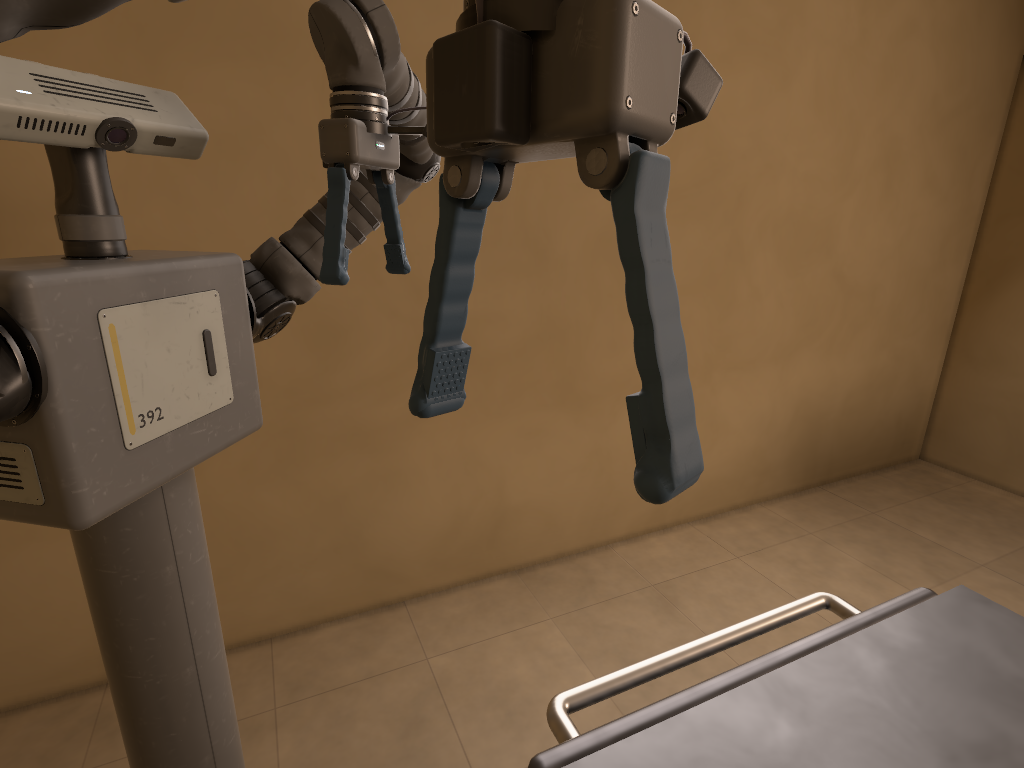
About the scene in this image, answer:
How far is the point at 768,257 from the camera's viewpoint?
2298 mm

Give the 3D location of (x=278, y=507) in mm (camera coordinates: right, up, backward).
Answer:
(-732, -387, -1703)

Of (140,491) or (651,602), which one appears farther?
(651,602)

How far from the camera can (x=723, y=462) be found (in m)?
2.537

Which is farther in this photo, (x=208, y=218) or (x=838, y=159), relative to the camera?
(x=838, y=159)

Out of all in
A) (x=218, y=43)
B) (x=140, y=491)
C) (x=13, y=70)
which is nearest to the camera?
(x=13, y=70)

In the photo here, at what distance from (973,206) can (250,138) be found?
339.0 cm

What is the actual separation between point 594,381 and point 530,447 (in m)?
0.354

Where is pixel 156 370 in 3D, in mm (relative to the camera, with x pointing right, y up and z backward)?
(-421, 16, -643)

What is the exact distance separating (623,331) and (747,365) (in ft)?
2.369

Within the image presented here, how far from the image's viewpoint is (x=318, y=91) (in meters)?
1.441

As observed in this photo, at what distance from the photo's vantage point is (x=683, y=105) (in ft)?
0.857

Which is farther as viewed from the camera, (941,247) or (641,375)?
(941,247)

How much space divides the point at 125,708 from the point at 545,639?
4.301 ft

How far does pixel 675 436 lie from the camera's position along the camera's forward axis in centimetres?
19.5

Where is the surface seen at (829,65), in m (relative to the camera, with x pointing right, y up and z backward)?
(1.259, 1.263, -2.152)

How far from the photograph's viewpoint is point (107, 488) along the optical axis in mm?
593

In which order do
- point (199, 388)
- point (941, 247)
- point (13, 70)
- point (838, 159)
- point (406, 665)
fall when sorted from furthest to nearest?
point (941, 247) → point (838, 159) → point (406, 665) → point (199, 388) → point (13, 70)

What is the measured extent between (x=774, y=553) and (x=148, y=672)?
2284 millimetres

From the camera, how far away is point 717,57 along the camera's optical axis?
192.7cm

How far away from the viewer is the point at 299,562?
1.783 metres

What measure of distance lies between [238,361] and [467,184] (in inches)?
26.19

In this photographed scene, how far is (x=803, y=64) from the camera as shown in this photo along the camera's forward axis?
2096mm
